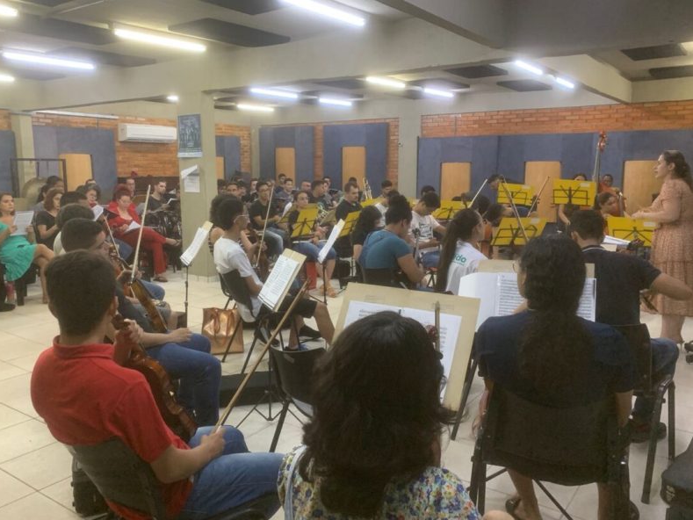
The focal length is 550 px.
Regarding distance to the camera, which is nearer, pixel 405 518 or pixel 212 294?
pixel 405 518

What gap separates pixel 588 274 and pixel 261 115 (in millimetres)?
13196

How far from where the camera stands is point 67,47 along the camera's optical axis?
710cm

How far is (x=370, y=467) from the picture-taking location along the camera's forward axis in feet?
3.21

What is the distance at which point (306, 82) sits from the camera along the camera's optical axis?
21.2ft

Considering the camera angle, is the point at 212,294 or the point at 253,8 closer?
the point at 253,8

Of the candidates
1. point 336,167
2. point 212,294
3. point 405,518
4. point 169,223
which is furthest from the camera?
point 336,167

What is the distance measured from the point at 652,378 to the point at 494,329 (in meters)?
1.26

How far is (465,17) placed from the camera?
13.5ft

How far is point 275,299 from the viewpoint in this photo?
2.99m

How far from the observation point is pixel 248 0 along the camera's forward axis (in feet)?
16.1

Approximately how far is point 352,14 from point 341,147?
7.95m

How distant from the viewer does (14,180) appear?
415 inches

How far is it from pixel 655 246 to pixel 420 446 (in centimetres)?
431

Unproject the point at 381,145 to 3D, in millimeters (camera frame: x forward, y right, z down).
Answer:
(12664, 804, -2625)

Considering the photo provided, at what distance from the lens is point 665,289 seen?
8.30 feet

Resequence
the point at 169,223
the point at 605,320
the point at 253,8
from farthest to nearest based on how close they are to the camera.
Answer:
the point at 169,223, the point at 253,8, the point at 605,320

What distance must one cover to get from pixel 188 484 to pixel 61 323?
0.60 metres

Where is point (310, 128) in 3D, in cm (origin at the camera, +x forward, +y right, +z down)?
(1370, -89, -326)

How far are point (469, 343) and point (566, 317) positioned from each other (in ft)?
1.05

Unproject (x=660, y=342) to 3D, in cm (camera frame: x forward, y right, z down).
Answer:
(279, 157, 41)

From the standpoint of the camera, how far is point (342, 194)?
1105cm

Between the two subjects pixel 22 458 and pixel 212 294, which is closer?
pixel 22 458
